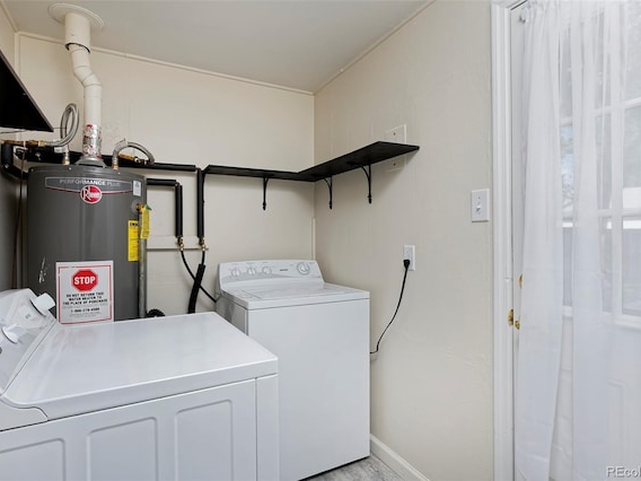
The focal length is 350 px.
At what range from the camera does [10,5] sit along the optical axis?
1.64 metres

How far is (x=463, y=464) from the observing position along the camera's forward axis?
1506 millimetres

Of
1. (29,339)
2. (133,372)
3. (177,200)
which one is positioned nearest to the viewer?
(133,372)

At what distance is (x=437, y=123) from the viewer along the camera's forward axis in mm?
1635

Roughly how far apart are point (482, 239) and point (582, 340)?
1.62 feet

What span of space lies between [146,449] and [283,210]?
6.29ft

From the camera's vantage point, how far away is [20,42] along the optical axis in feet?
6.16

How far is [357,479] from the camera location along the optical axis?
71.9 inches

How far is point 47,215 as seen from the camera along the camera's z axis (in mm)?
1507

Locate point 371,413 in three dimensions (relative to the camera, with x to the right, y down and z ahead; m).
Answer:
(0.30, 1.02, 2.08)

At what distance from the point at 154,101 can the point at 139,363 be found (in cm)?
180

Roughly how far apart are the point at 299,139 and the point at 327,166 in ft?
2.16

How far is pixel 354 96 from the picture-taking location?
2.24m

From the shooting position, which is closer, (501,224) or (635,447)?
(635,447)

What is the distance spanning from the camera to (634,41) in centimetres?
98

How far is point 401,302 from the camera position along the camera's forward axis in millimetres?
1847

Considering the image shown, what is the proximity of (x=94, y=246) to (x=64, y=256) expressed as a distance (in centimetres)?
12

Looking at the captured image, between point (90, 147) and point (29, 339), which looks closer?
point (29, 339)

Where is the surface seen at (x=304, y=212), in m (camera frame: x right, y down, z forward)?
(-0.13, -0.21, 2.68)

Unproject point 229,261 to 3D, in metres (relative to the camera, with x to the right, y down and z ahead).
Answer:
(-0.62, 0.14, 2.40)

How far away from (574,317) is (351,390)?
1171 millimetres

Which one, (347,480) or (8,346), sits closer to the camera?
(8,346)

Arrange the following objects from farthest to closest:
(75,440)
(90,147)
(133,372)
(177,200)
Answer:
(177,200) → (90,147) → (133,372) → (75,440)
